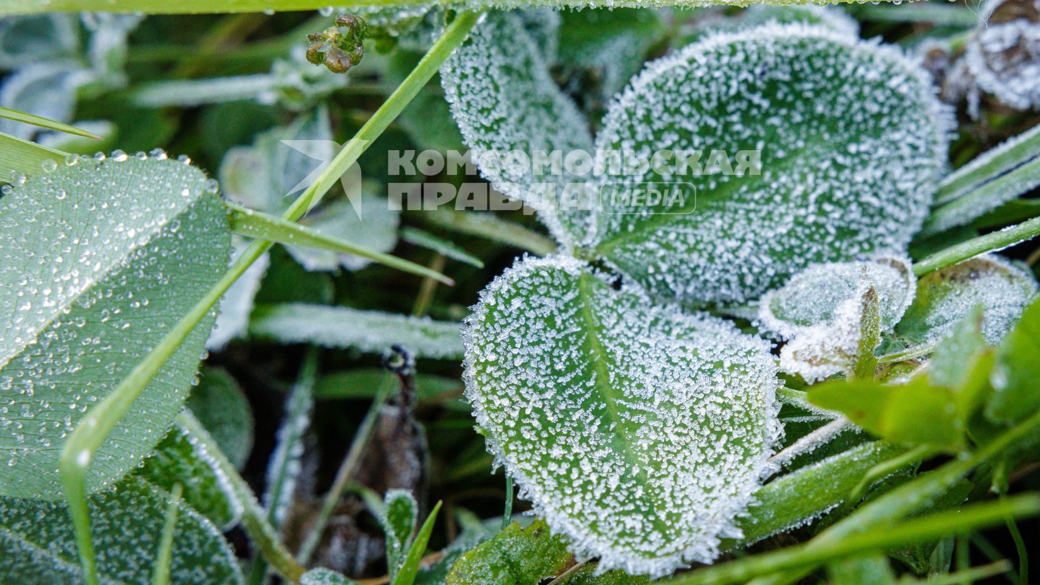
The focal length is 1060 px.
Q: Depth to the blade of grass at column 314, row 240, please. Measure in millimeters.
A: 60 mm.
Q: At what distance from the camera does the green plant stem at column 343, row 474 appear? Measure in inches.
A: 3.0 in.
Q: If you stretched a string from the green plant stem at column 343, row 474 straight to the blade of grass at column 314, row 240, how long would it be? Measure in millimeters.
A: 23 mm.
